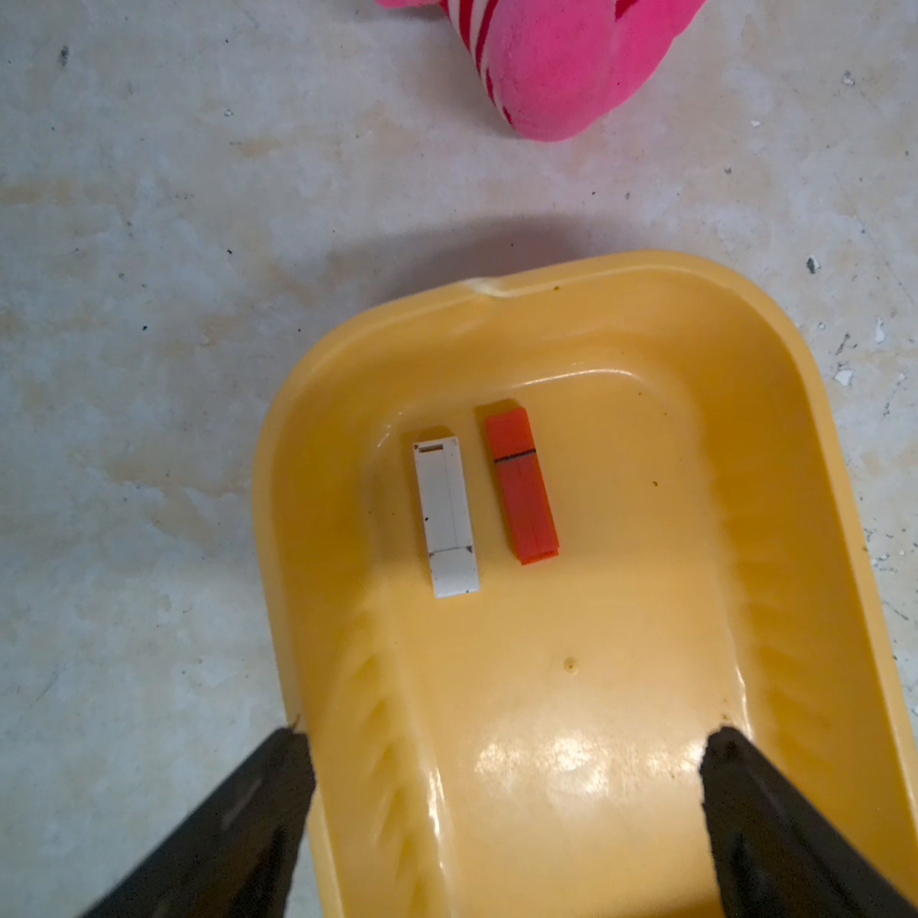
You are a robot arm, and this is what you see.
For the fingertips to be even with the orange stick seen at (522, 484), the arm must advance 4 inches.
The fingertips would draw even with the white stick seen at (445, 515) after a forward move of 4 inches.
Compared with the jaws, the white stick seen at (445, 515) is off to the left.
